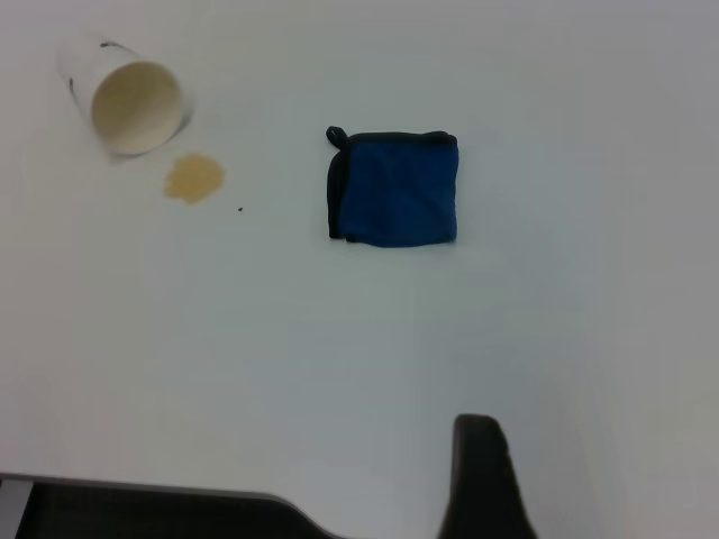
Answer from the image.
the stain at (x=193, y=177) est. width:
5 centimeters
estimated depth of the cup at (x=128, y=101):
61 centimeters
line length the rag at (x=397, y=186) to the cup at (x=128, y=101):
25 centimeters
